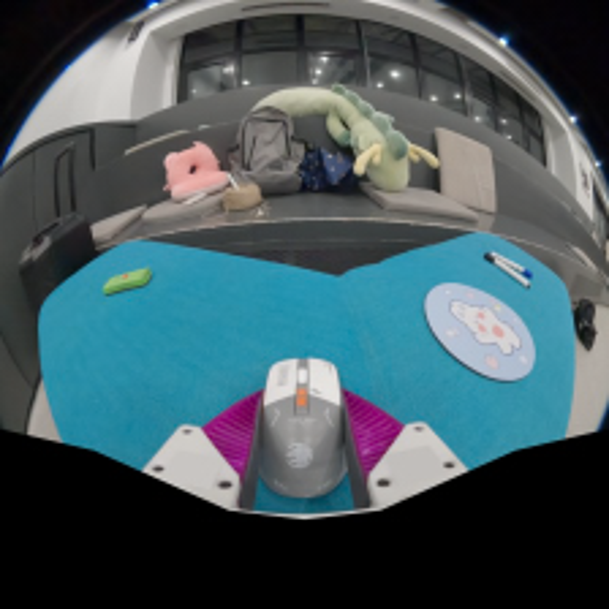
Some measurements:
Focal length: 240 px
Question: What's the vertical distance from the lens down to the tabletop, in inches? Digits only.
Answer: 7.2

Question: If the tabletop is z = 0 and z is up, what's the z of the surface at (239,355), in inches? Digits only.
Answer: 0.0

